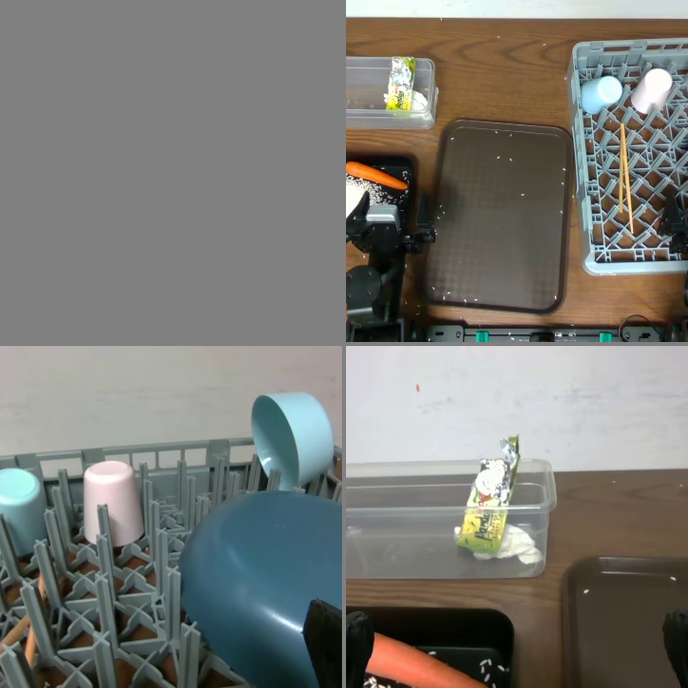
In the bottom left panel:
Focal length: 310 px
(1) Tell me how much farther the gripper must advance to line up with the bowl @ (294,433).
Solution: Estimated 24.1 cm.
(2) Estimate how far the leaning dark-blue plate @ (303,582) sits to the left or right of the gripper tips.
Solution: Looks like 9.7 cm right.
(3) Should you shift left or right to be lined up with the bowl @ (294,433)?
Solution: Right, that's it.
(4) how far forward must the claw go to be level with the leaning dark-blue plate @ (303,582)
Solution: 8.6 cm in the pointing direction.
